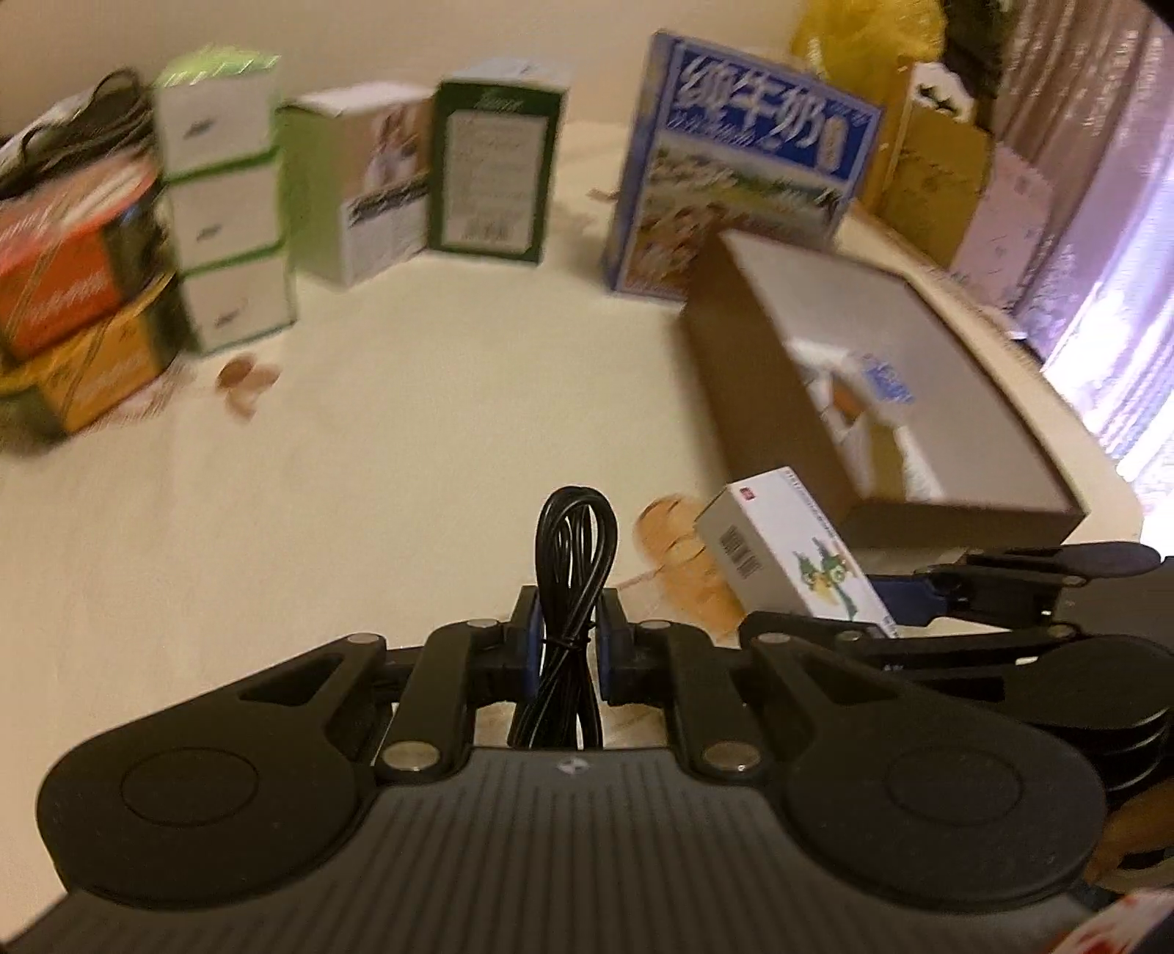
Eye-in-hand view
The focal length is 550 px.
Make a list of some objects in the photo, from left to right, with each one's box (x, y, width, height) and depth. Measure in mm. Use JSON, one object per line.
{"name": "light green white box", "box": [278, 82, 155, 204], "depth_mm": 432}
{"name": "dark green box", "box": [428, 59, 141, 204], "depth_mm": 458}
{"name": "blue milk box", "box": [605, 31, 276, 269], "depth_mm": 429}
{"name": "brown open box", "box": [682, 232, 403, 317], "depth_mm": 371}
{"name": "yellow food package", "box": [878, 106, 115, 163], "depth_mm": 920}

